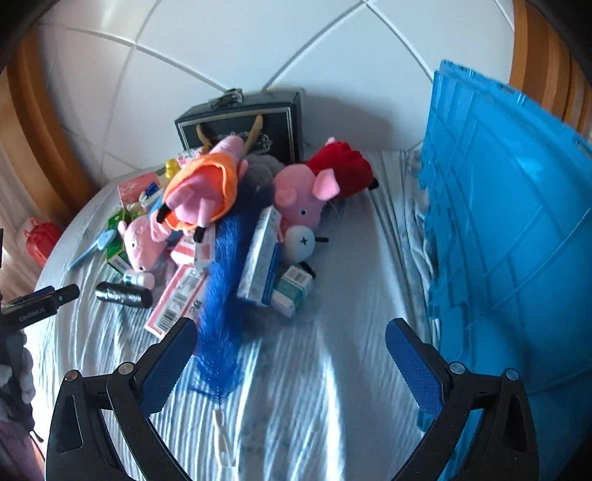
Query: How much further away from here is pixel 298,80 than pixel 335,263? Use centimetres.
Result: 9.2 cm
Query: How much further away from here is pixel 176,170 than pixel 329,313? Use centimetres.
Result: 15.7 cm
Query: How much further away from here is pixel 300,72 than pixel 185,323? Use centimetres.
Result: 33.3 cm
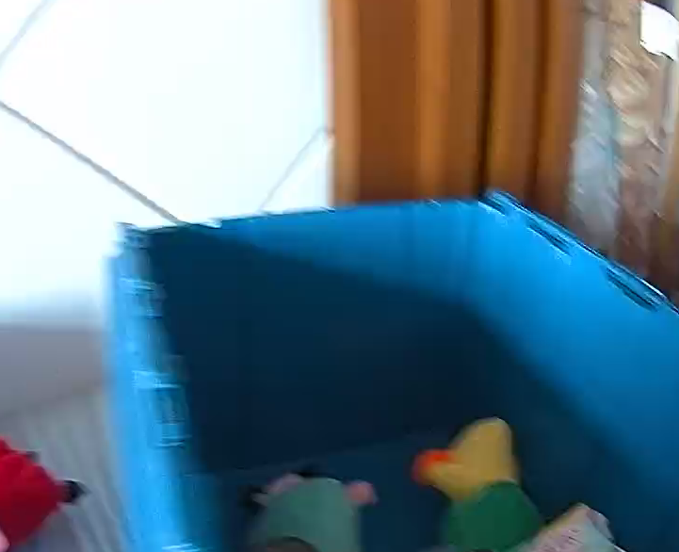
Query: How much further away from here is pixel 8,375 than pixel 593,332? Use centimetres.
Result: 19.9 cm
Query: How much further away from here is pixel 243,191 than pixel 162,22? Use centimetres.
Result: 15.5 cm
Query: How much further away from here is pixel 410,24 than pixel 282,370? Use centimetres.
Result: 14.7 cm
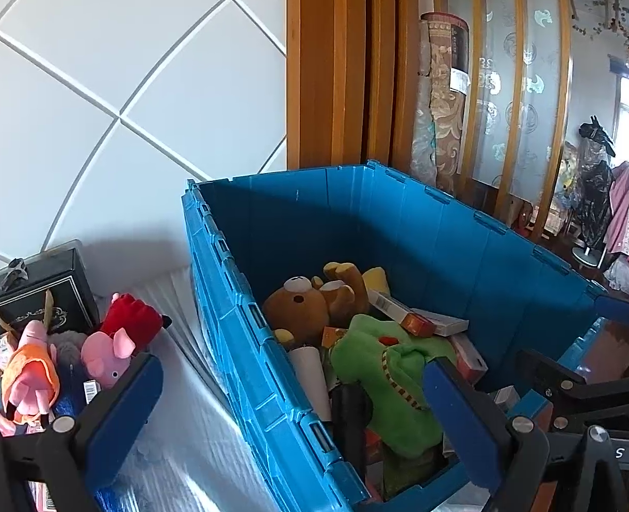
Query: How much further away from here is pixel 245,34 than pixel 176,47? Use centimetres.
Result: 9.1 cm
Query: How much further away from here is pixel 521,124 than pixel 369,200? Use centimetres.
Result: 41.4 cm
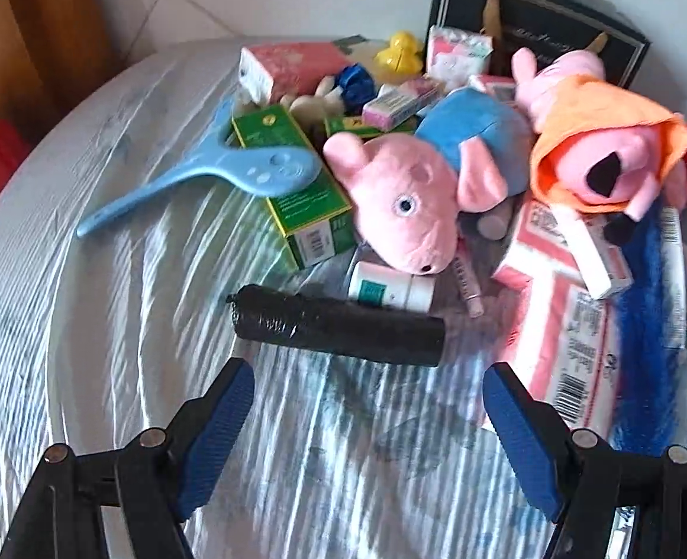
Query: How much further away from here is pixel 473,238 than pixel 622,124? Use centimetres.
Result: 13.9 cm
